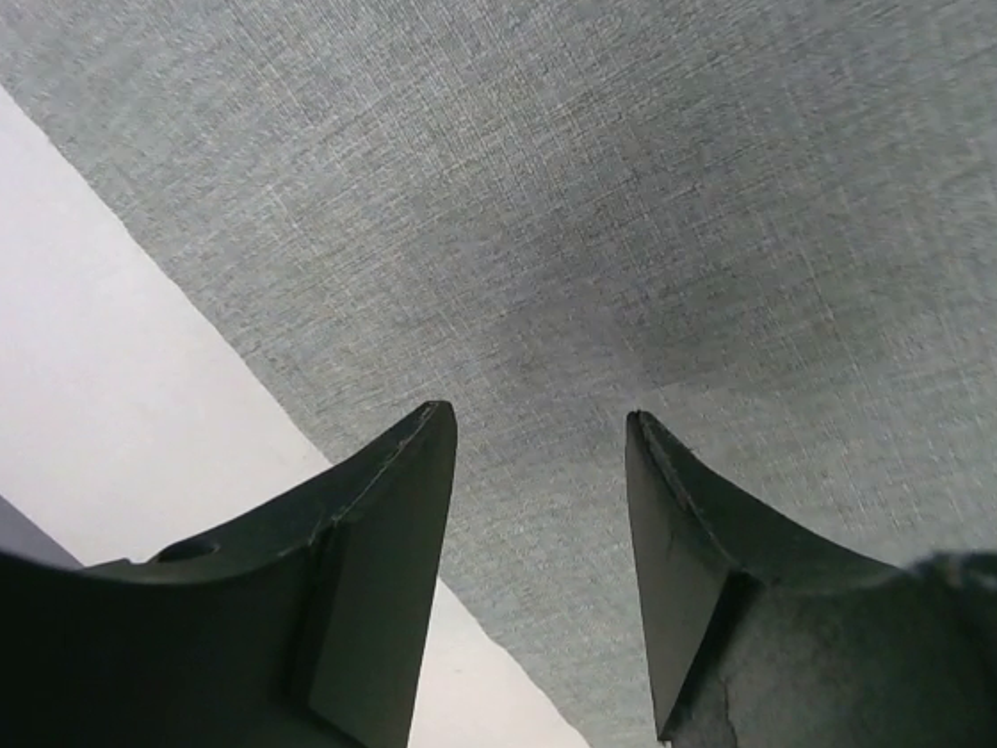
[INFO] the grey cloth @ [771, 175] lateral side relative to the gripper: right
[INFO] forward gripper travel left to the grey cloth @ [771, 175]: 0.03 m
